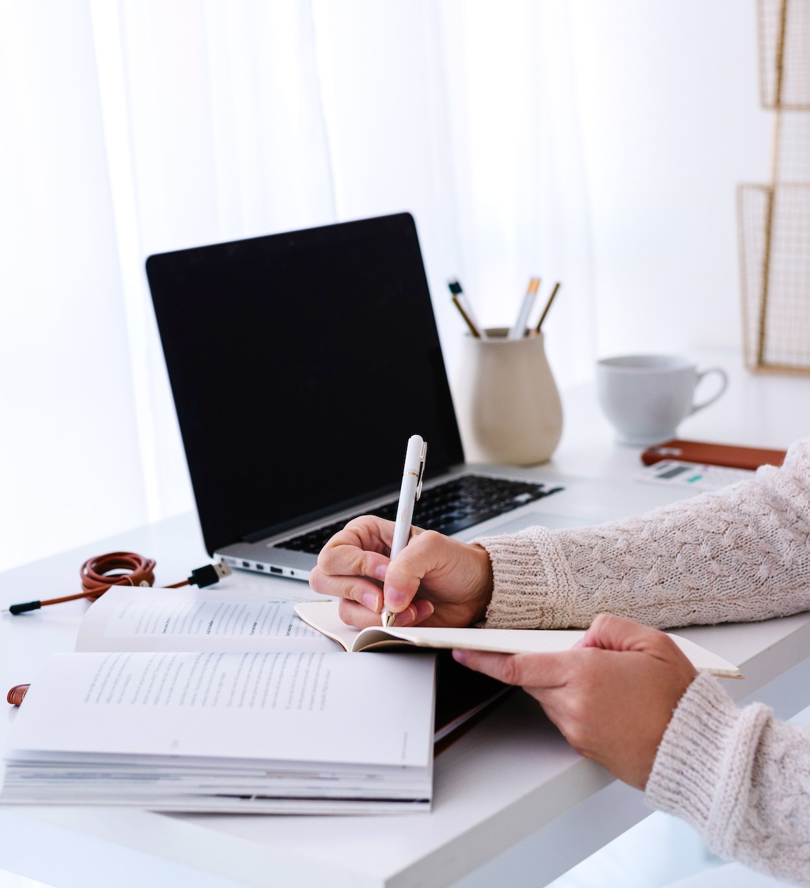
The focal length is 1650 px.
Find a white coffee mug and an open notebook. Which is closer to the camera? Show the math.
White coffee mug: at (651, 394), depth ≈ 144.6 cm
Open notebook: at (476, 637), depth ≈ 92.1 cm
Comparison: 92.1 < 144.6
Answer: open notebook
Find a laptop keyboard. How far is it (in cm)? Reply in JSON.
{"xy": [443, 507], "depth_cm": 126.4}
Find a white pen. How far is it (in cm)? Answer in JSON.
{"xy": [407, 502], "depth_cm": 100.7}
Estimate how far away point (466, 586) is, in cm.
101.5
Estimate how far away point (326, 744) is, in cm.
87.2
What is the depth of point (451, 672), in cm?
96.6
